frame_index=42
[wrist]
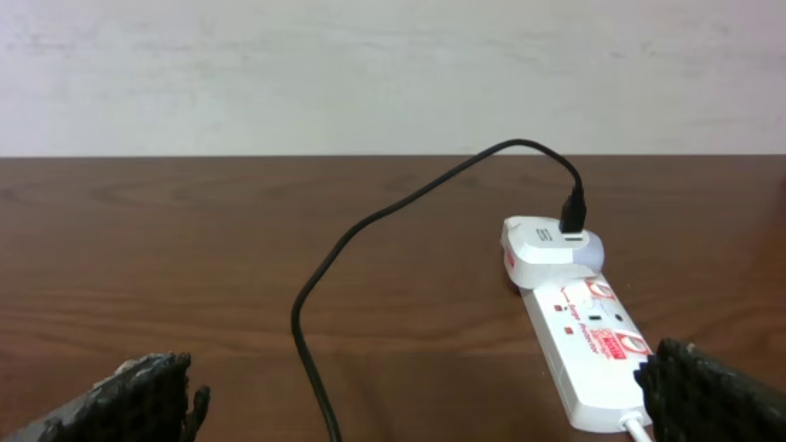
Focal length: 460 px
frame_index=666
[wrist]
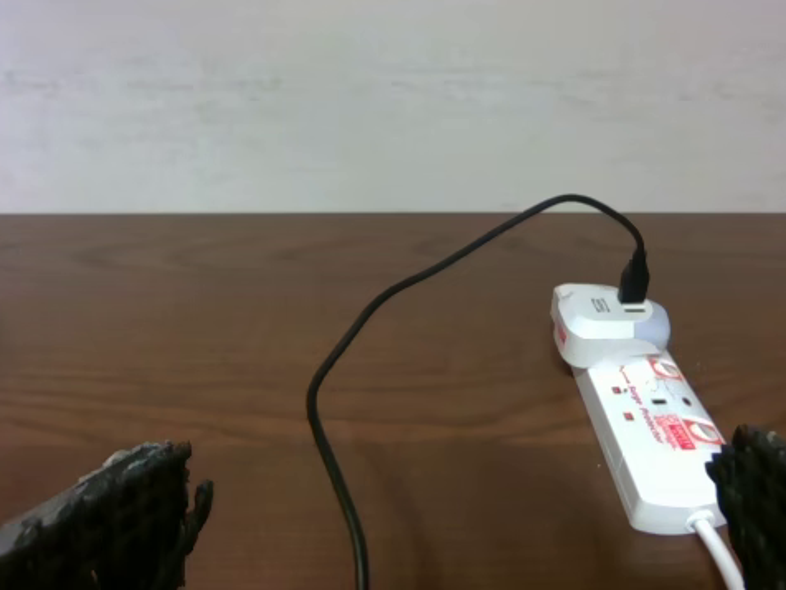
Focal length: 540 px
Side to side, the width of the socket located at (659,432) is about 2.6 inches.
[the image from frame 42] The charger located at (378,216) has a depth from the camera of 18.9 inches.
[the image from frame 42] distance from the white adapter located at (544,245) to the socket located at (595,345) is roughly 3.1 inches
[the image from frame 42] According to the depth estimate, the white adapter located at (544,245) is 13.3 inches from the camera.
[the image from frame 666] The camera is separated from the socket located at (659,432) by 11.7 inches.
